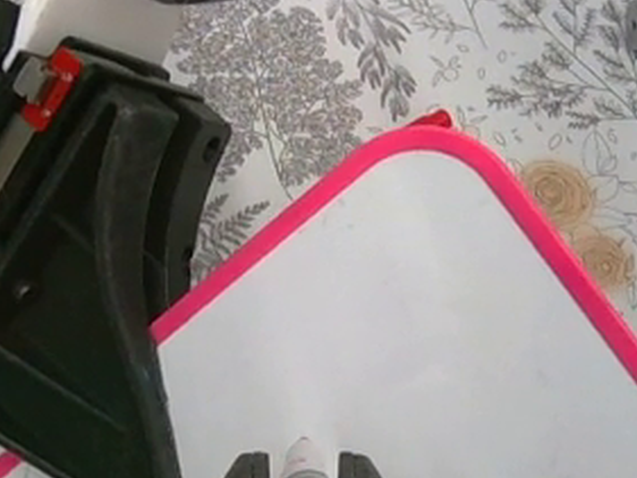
[INFO] depth to point (483,223): 0.213 m
[INFO] point (520,218) z distance from camera: 0.211 m
[INFO] which nearer point (440,41) vs point (259,408): point (259,408)
[INFO] lens-to-point (445,53) distance: 0.481 m
[INFO] Euclidean distance point (440,41) to point (445,53): 0.008 m
[INFO] spatial distance point (520,218) to point (483,223): 0.008 m
[INFO] Euclidean distance point (259,408) to point (497,80): 0.293 m
